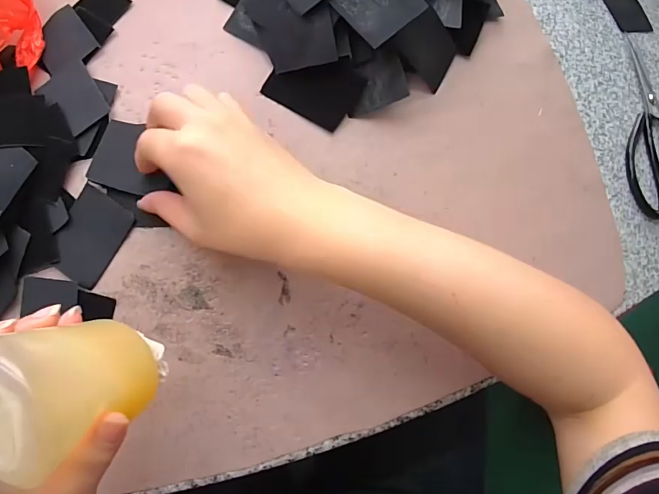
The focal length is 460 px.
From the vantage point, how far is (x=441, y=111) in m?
0.350

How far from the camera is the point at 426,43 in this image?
33.2cm

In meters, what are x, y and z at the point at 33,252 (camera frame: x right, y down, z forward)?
(-0.222, 0.003, 0.296)

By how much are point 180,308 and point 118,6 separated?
0.875 feet

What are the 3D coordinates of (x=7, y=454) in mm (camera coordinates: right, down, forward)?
(-121, 82, 132)

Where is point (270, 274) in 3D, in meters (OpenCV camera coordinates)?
(-0.042, 0.019, 0.322)

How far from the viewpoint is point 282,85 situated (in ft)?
1.102

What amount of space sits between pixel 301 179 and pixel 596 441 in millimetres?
238

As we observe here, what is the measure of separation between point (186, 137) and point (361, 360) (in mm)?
192

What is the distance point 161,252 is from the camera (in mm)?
314

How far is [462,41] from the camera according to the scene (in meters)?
0.354

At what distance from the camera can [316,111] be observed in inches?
13.22

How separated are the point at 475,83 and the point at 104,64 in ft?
1.017

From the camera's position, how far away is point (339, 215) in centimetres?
25.0

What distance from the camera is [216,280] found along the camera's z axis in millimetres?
316

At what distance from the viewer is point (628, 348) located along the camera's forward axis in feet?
0.798
